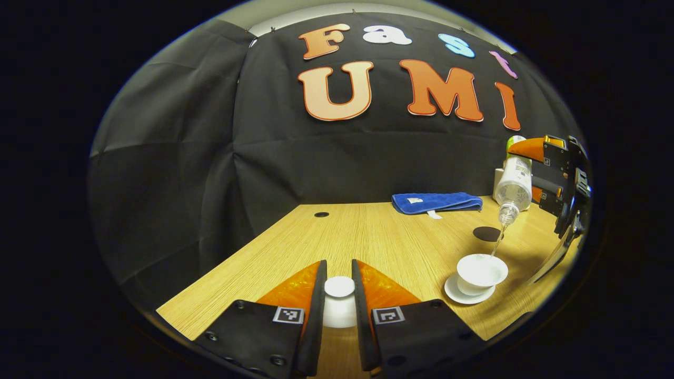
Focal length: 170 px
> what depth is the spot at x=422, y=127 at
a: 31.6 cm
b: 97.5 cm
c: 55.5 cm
c
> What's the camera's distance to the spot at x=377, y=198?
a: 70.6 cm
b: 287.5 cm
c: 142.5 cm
a
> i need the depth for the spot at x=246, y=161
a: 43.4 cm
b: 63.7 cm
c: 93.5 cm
b
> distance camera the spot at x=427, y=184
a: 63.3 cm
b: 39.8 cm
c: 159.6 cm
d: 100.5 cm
a
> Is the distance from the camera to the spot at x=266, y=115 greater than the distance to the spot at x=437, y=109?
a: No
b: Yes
b
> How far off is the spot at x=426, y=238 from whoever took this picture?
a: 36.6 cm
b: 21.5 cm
a
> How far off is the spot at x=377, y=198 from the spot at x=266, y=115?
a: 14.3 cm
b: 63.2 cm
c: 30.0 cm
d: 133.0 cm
b
